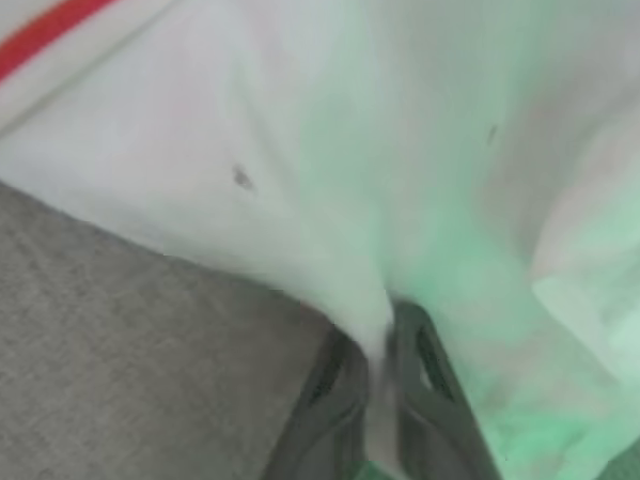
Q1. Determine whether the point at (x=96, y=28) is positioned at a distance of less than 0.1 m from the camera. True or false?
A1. true

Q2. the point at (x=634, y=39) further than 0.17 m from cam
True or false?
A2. false

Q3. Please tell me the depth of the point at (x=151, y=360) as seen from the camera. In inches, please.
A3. 3.6 in

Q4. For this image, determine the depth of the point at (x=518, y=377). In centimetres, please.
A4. 8.9 cm

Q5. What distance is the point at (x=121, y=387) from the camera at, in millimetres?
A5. 92 mm

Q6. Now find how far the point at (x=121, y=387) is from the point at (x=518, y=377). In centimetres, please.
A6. 6.7 cm

